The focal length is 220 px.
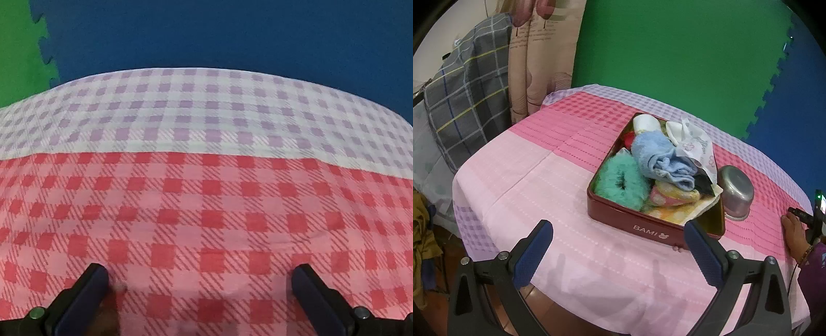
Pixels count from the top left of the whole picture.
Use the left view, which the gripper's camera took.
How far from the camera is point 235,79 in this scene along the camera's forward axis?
0.248 m

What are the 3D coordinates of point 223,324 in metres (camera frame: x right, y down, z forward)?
(0.008, 0.070, 0.084)

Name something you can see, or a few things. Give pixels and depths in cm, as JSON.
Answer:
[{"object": "bare checked tablecloth", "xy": [204, 202], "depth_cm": 13.5}]

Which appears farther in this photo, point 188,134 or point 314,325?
point 188,134

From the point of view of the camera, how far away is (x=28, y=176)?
0.148 meters

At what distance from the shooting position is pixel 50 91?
0.842 ft

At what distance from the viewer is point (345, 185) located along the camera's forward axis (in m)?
0.149

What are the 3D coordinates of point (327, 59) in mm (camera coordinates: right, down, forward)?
(163, -153, 249)

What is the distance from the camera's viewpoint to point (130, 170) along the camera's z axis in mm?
153

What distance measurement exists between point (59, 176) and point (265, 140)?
6.50 inches

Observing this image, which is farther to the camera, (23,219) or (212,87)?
(212,87)

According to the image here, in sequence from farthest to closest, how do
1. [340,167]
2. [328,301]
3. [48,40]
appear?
[48,40]
[340,167]
[328,301]

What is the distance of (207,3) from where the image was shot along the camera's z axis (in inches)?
8.58

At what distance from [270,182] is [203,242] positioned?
0.063 meters

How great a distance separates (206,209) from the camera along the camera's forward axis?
5.14 inches

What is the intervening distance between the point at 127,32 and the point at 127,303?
292 mm

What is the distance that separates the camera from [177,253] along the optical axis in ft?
0.361

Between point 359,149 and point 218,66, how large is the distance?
0.636 ft
